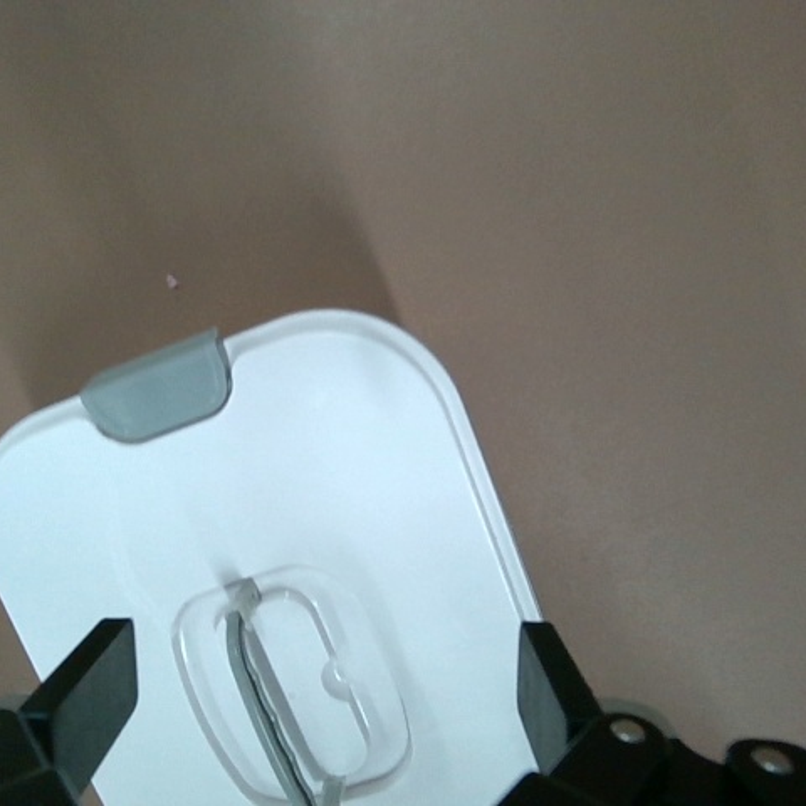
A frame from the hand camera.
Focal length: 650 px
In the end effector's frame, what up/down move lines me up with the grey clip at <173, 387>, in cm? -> up: 6.2 cm
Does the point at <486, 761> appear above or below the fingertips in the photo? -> below
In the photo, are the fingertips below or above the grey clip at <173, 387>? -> below
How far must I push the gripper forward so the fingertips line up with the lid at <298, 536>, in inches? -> 5.0 in
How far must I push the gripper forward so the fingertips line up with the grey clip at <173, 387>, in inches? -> 4.4 in
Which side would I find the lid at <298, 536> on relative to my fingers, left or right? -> left
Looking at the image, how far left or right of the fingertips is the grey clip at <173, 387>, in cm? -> left: 7.1 cm
